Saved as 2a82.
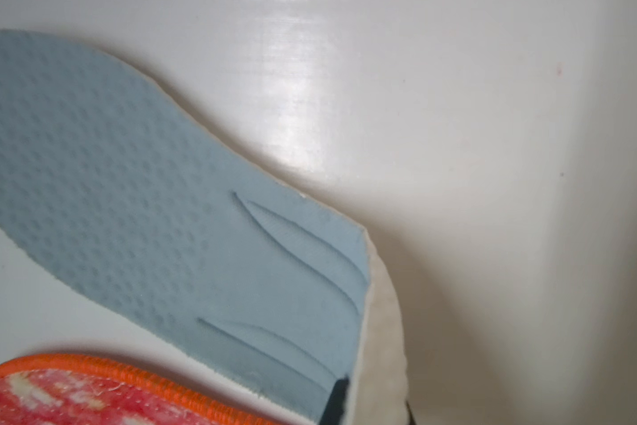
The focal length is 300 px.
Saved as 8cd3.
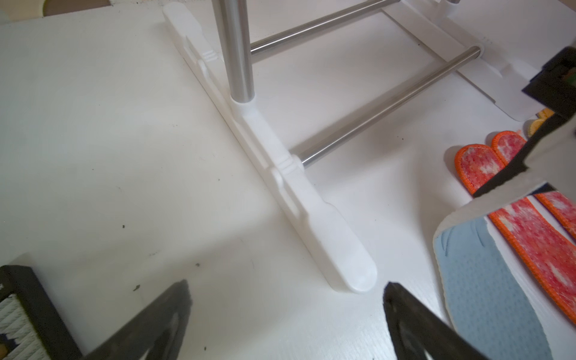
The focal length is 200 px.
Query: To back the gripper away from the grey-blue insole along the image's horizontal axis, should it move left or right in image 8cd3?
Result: Left.
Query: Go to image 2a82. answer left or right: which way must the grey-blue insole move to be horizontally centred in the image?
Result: Right.
